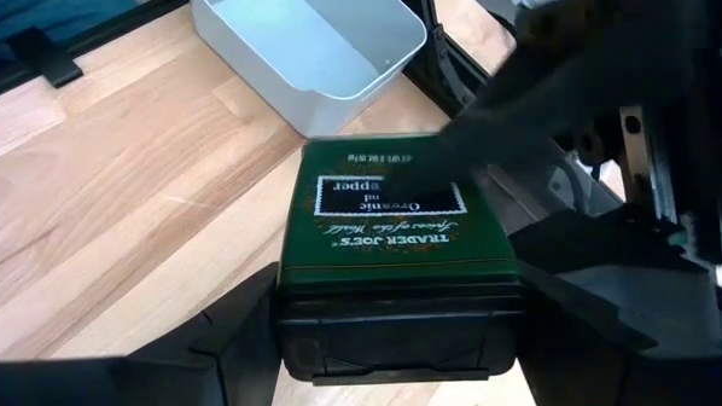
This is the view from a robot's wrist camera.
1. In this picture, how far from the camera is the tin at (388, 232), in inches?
About 3.9 inches.
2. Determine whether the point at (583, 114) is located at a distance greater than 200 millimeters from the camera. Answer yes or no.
No
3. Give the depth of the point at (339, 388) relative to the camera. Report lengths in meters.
Depth: 0.304 meters.
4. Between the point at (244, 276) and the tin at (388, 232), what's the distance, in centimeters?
Roughly 24.1 centimeters.
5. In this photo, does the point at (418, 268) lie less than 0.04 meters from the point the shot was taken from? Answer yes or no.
No
